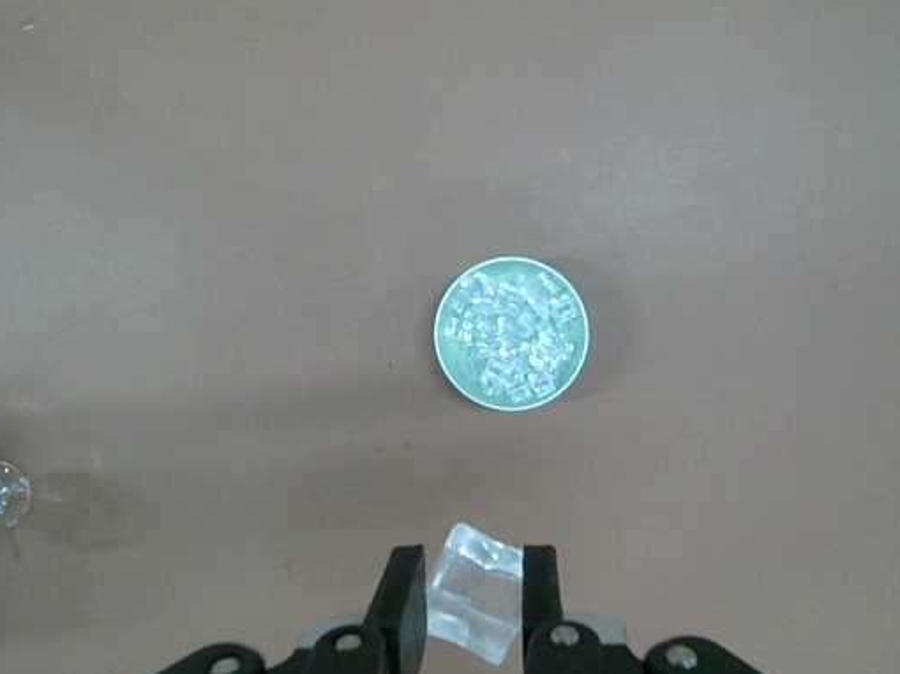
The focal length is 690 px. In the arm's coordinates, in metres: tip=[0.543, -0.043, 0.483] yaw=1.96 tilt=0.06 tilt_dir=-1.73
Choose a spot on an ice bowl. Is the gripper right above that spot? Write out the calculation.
Ice bowl: pixel (512, 332)
Going straight down, the gripper lands at: (477, 562)
Offset right in the image ~ -0.011 m, after correcting for the viewing angle (in raw pixels, the point is right of the landing spot)
Offset up in the image ~ 0.023 m
Image right, in the arm's axes = (cos(yaw), sin(yaw)) = (cos(1.96), sin(1.96)) = (-0.379, 0.925)
Image up, in the arm's axes = (-sin(yaw), cos(yaw)) = (-0.925, -0.379)
Move = offset right * image right + offset up * image up = -0.011 * (-0.379, 0.925) + 0.023 * (-0.925, -0.379) = (-0.017, -0.019) m
Goal = tip + move = (0.543, -0.043) + (-0.017, -0.019) = (0.526, -0.062) m
Length of the move = sqrt((-0.017)**2 + (-0.019)**2) = 0.025 m
Lined up (within 0.02 m)? 0.025 >= 0.02, so no
